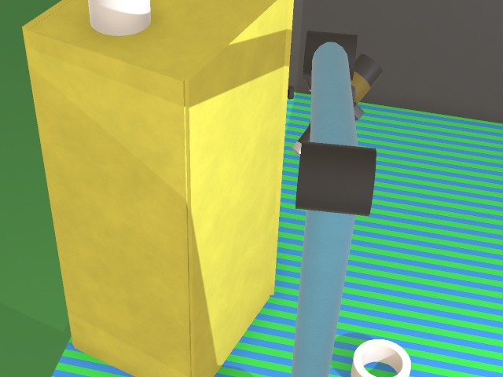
How far into the scene is the spot at <113, 319>, counting from the camera? -> The spot at <113, 319> sits about 5.1ft away.
Distance from the spot at <122, 320> to the spot at <211, 225>? -> approx 1.0ft
From the spot at <137, 327>, how far is the spot at <251, 121>? -> That's roughly 1.4ft.
